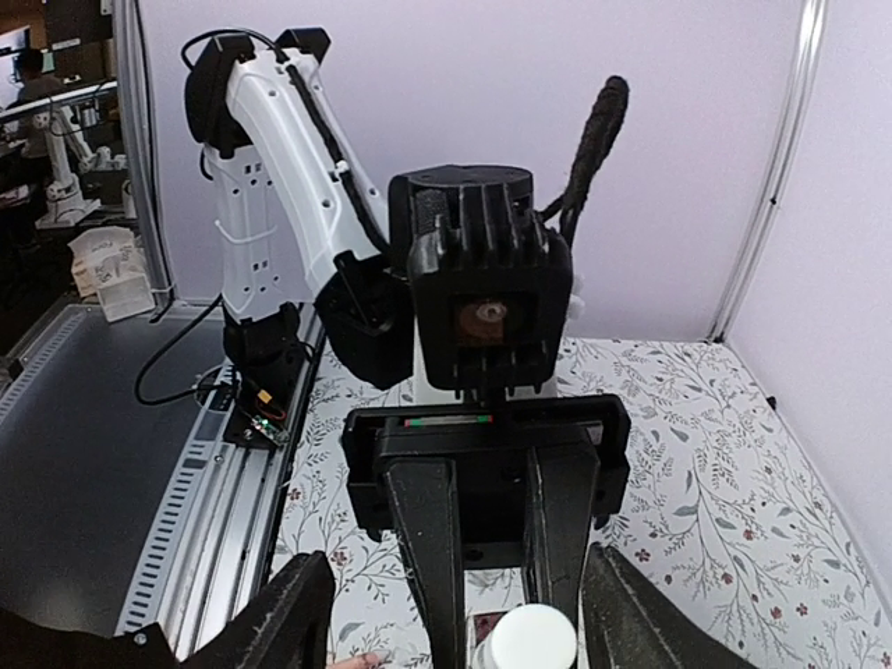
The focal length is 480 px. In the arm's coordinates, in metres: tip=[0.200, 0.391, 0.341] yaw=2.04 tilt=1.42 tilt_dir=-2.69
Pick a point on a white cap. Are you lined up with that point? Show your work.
White cap: at (534, 637)
Spot straight below the gripper: (444, 617)
Offset right in the picture ≈ 0.013 m
Offset up in the picture ≈ -0.019 m
Picture right, in the arm's axes = (cos(yaw), sin(yaw)) = (cos(2.04), sin(2.04)) = (-0.452, 0.892)
Picture up, in the arm's axes = (-sin(yaw), cos(yaw)) = (-0.892, -0.452)
Move = offset right × picture right + offset up × picture up = 0.013 × (-0.452, 0.892) + (-0.019) × (-0.892, -0.452) = (0.011, 0.020) m
New position = tip + move = (0.200, 0.391) + (0.011, 0.020) = (0.211, 0.411) m
Distance to move = √(0.011² + 0.020²) = 0.023 m
Lined up (within 0.02 m)? 0.023 ≥ 0.02, so no
